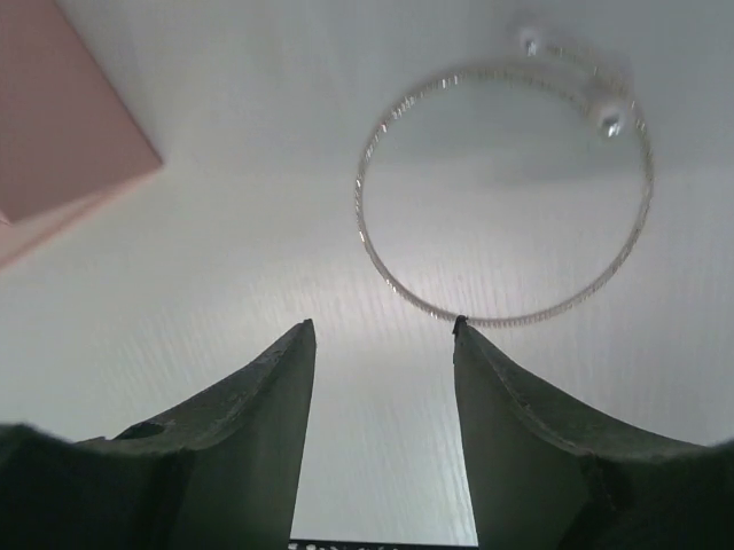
Operator: Please report the distance between the fingertips and the pink box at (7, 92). (in mm) Tell me briefly.
Robot: Approximately 143 millimetres.
